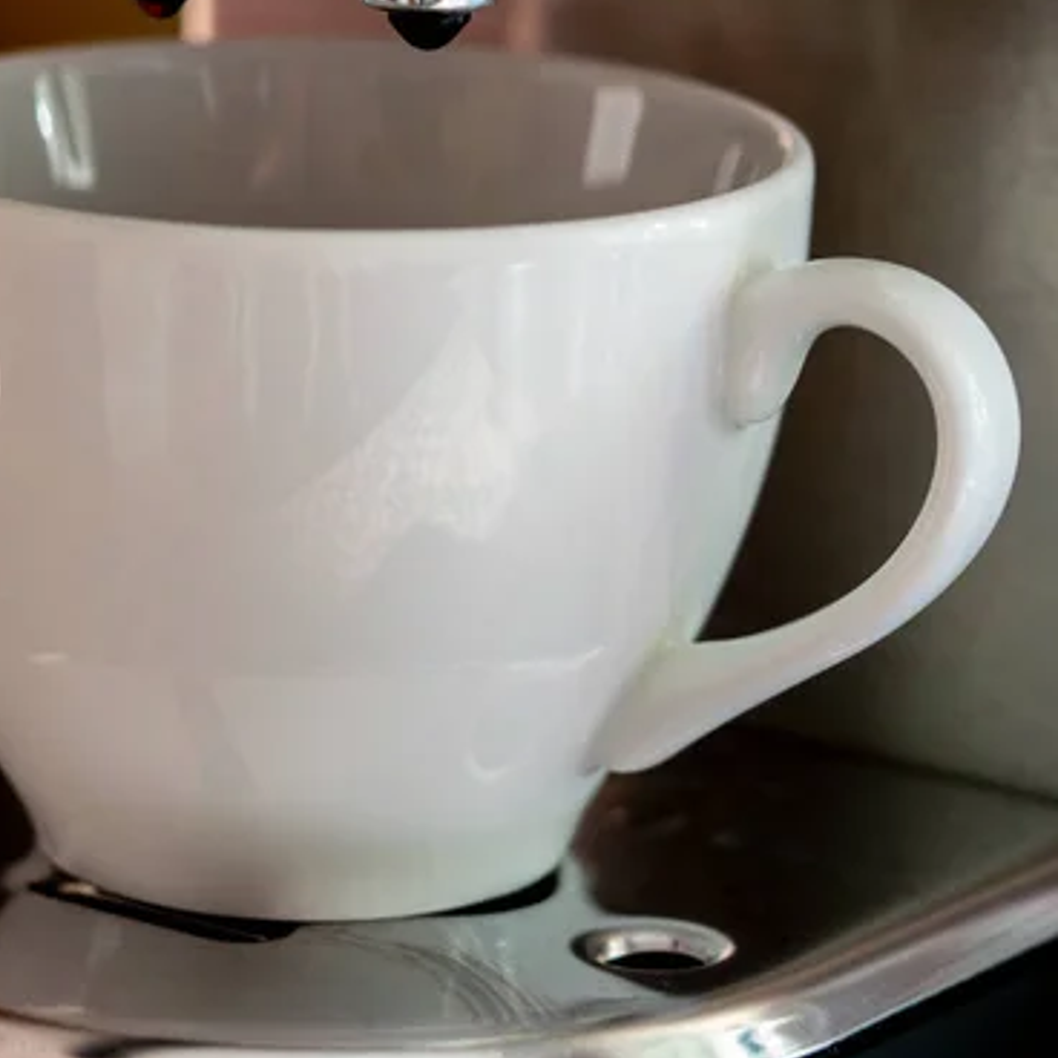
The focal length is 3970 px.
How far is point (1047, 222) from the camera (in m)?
0.37
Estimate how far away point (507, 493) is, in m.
0.32
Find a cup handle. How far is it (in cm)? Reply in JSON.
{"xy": [921, 553], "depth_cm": 33.1}
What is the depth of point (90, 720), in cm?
33.9
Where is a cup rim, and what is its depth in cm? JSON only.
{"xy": [329, 237], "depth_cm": 31.2}
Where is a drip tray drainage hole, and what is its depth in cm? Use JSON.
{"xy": [654, 947], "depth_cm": 34.3}
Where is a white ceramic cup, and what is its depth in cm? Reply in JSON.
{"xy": [346, 438], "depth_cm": 31.7}
